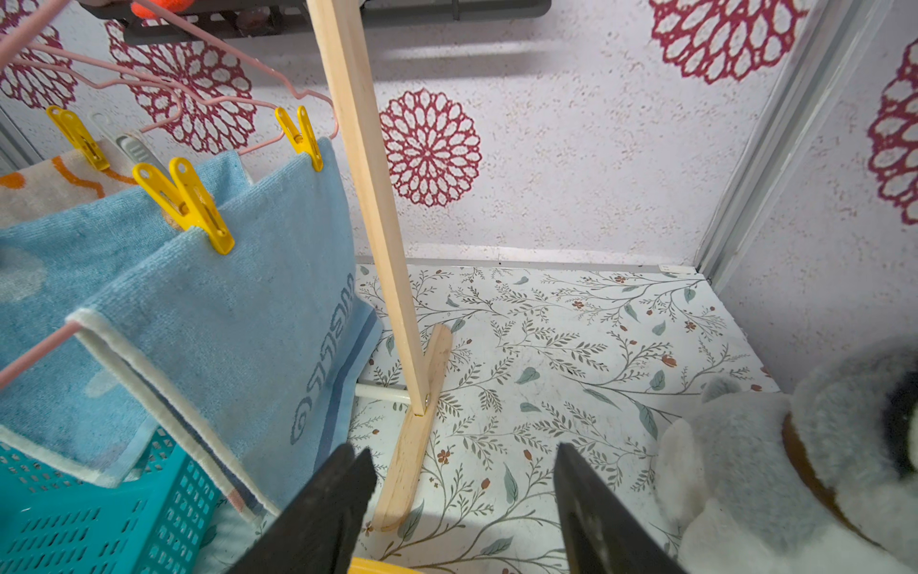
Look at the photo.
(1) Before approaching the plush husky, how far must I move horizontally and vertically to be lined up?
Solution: 198 millimetres right / 96 millimetres down
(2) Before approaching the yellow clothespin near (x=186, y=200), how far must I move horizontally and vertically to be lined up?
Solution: 155 millimetres left / 45 millimetres up
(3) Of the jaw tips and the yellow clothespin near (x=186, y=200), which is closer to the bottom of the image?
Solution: the jaw tips
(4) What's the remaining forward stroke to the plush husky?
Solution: 62 millimetres
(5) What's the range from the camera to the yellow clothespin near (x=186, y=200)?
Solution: 183 millimetres
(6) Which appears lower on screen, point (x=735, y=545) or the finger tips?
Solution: point (x=735, y=545)
